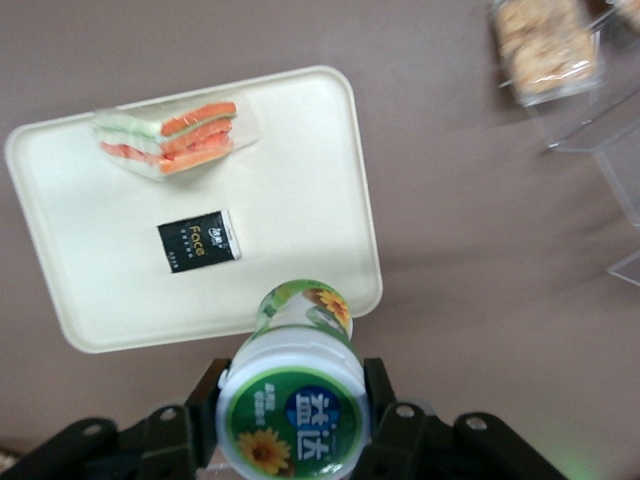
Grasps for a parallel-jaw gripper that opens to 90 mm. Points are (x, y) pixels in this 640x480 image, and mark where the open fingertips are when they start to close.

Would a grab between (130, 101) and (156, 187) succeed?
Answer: Yes

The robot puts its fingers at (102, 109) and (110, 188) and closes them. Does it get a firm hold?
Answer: No

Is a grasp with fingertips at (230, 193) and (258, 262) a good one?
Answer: No

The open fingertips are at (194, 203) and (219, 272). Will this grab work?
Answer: Yes

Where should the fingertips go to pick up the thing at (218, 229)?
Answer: [[193, 205], [213, 271]]

